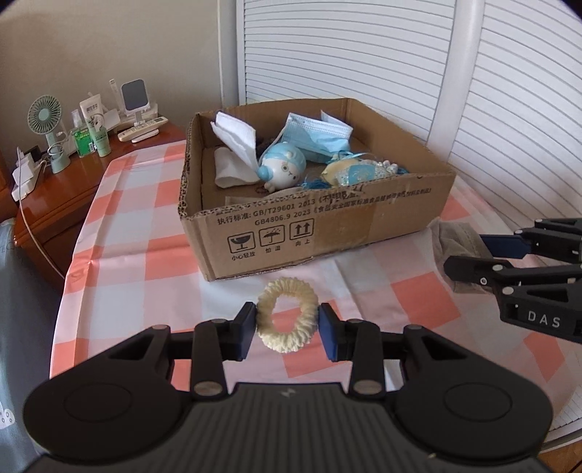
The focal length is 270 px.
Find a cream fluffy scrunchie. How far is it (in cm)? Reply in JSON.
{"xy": [286, 344], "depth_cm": 14.3}
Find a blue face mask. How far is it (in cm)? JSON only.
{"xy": [316, 134], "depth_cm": 33.0}
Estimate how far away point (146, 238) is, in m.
0.27
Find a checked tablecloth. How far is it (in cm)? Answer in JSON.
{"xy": [127, 226], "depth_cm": 28.2}
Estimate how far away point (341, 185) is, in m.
0.29
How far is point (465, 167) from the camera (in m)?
0.41
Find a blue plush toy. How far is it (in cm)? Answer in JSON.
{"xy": [282, 167], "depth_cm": 26.8}
